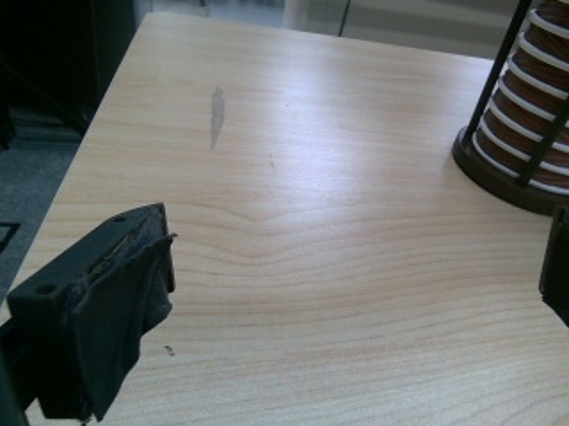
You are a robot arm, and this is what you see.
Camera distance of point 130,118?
around 10.0 inches

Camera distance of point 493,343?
around 6.1 inches

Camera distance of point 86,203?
around 7.5 inches

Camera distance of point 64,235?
around 6.8 inches

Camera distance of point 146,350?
around 5.3 inches

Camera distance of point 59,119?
around 51.6 inches

